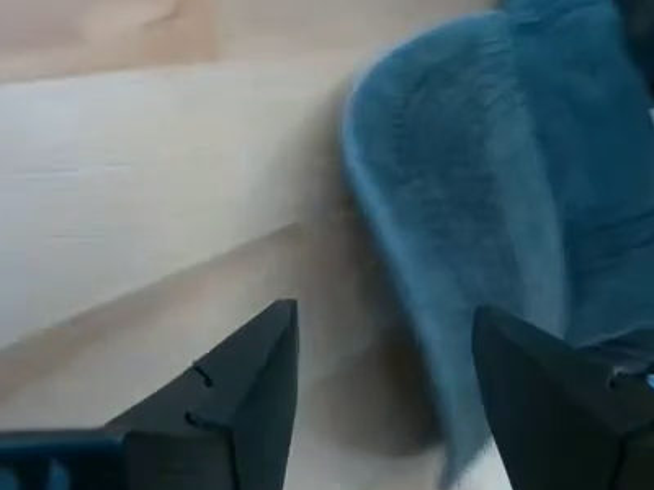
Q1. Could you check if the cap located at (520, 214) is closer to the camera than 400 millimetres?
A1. yes

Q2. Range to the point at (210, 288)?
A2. The camera is 128 millimetres from the point at (210, 288).

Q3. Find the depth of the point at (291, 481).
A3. Its depth is about 151 millimetres.

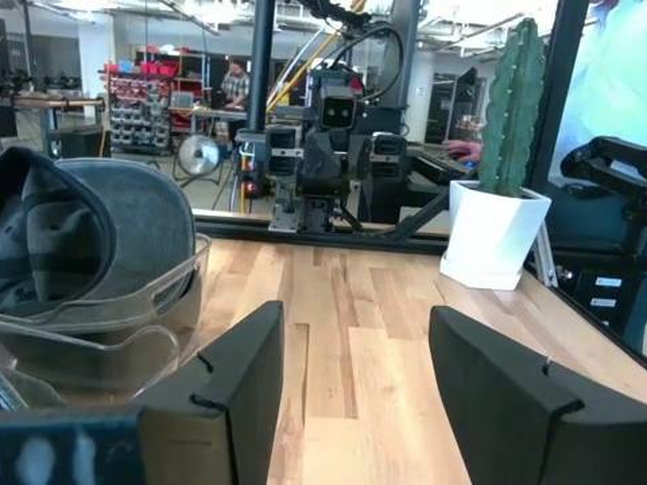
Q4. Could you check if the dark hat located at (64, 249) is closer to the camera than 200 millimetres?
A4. no

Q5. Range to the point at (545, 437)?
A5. The camera is 62 millimetres from the point at (545, 437).

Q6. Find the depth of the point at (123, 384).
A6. Its depth is about 328 millimetres.

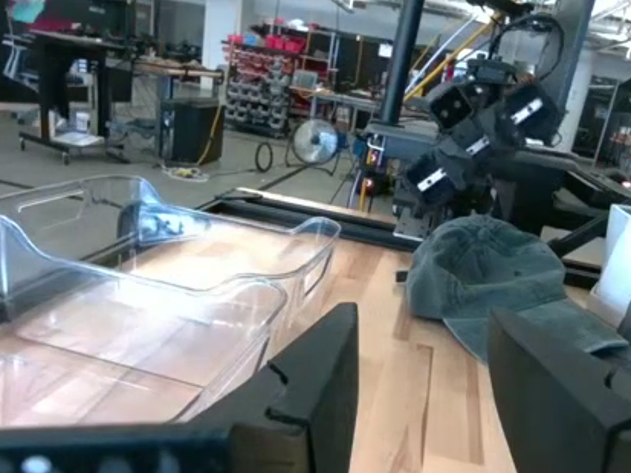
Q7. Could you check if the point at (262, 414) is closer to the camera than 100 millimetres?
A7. yes

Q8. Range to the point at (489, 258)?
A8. The camera is 512 millimetres from the point at (489, 258).

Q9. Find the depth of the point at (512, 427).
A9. Its depth is about 86 millimetres.

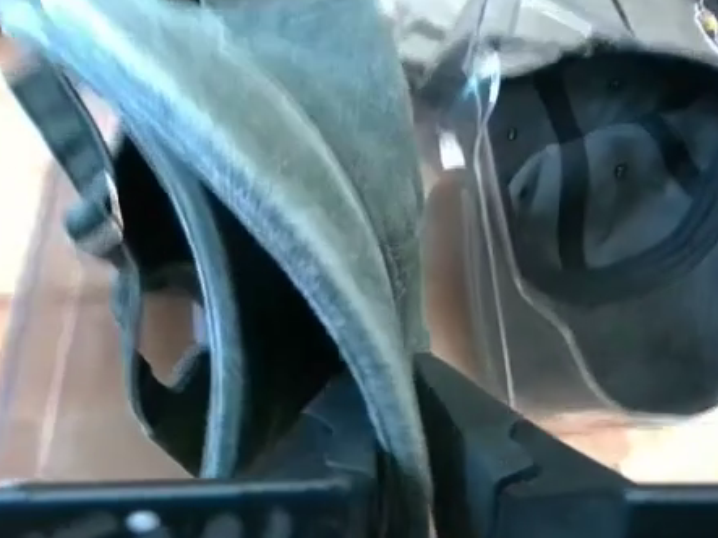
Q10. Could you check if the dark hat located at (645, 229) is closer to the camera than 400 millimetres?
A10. yes

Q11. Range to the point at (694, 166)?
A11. The camera is 269 millimetres from the point at (694, 166).

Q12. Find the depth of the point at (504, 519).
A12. Its depth is about 58 millimetres.

